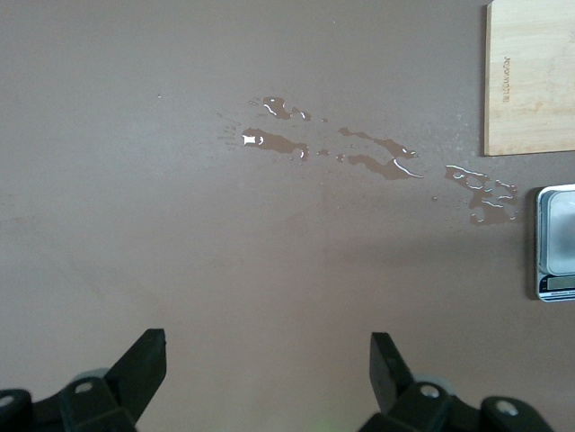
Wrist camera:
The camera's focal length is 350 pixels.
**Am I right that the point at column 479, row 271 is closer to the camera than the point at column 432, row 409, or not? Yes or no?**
No.

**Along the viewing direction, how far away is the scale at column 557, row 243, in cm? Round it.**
About 57 cm.

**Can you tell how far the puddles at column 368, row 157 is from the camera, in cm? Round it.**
About 60 cm.

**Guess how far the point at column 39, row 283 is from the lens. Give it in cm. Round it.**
About 65 cm.

